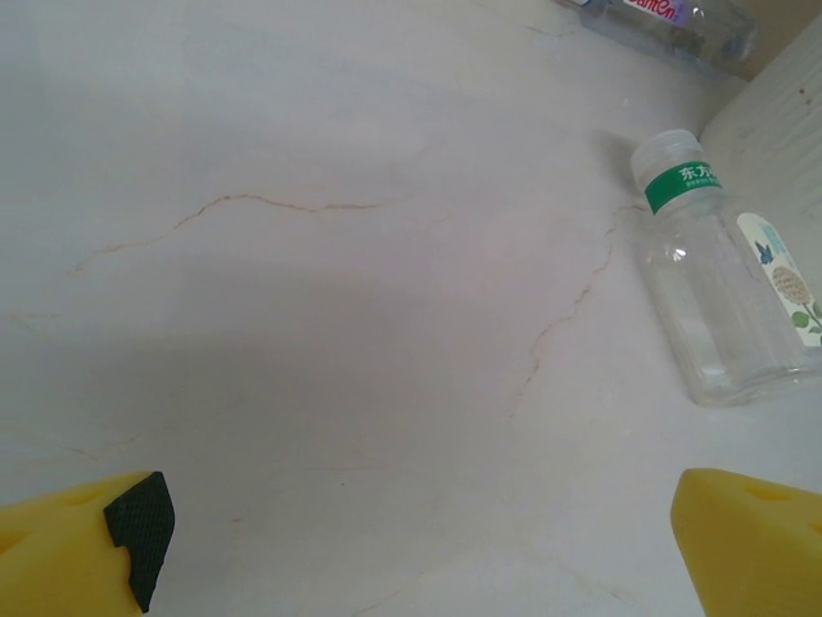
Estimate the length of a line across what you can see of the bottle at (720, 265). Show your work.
Physical size ~ 15.8 cm
Edge pixels: (667, 132), (772, 392)
Size in the image = sqrt((772 - 667)**2 + (392 - 132)**2) = 280 px
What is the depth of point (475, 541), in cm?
18.8
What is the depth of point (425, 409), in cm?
20.5
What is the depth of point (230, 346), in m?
0.19
